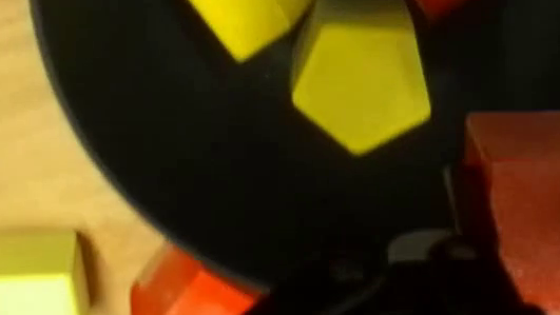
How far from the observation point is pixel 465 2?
9.64 inches

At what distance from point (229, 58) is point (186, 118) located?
0.03 meters

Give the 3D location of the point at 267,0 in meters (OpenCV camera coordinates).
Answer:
(-0.003, -0.046, 0.231)

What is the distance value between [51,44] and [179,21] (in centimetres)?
5.5

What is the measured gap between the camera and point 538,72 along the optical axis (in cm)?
24.7

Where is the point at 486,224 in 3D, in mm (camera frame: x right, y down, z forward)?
(37, 12, 135)

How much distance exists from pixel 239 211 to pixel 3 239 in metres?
0.10

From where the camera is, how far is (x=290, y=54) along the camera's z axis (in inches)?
10.02

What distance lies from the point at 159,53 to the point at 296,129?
52 millimetres

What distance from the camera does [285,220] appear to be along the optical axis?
0.770 feet

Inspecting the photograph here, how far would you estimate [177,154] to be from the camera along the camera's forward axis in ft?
0.74

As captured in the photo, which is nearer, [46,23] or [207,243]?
[46,23]

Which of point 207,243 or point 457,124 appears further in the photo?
point 457,124

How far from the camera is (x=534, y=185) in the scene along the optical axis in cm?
14.8

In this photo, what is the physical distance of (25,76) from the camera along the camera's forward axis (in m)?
0.27

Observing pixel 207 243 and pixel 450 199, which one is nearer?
pixel 450 199

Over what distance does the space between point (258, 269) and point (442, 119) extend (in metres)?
0.08

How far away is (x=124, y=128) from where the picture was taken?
0.21 meters

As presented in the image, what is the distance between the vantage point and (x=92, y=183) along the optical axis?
11.11 inches

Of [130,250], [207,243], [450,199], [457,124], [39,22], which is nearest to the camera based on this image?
[450,199]

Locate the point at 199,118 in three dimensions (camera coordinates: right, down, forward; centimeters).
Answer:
(-2.3, -1.2, 23.9)

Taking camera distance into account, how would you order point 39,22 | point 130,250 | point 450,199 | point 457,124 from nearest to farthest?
point 450,199 → point 39,22 → point 457,124 → point 130,250

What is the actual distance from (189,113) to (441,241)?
0.13 metres
